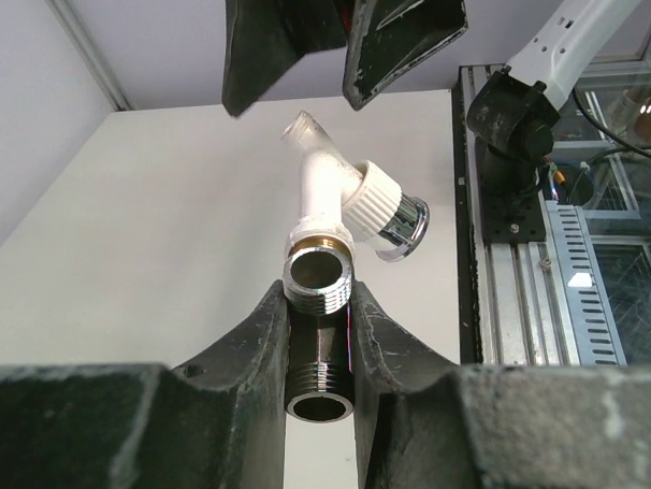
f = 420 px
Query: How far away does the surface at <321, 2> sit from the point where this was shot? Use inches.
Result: The range from the camera to the surface at <321, 2> is 10.0 in.
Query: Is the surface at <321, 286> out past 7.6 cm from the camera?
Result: Yes.
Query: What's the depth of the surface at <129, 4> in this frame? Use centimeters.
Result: The estimated depth of the surface at <129, 4> from the camera is 76.3 cm.
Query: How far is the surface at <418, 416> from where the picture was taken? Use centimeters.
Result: Seen from the camera, the surface at <418, 416> lies at a depth of 4.8 cm.
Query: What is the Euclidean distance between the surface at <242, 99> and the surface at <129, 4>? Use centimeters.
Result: A string stretched from the surface at <242, 99> to the surface at <129, 4> would measure 69.4 cm.
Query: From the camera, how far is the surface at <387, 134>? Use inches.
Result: Measured from the camera, the surface at <387, 134> is 26.7 in away.
